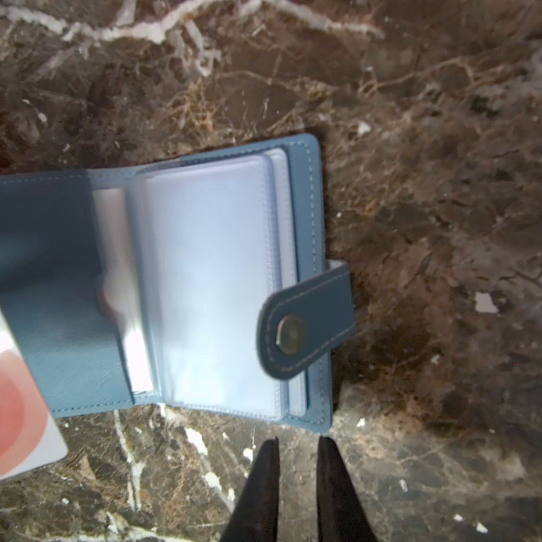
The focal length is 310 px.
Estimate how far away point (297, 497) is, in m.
0.136
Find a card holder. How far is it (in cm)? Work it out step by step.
Location: (44, 240)
Edges: (138, 166), (169, 403)
Span in the image = sqrt((169 - 138)**2 + (403 - 166)**2) = 239 px
Real span ~ 9.9 cm
Distance from the camera = focal length * real span / span in the image = 310 * 9.9 / 239 = 12.8 cm
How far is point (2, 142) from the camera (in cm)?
16.1
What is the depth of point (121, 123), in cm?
13.5
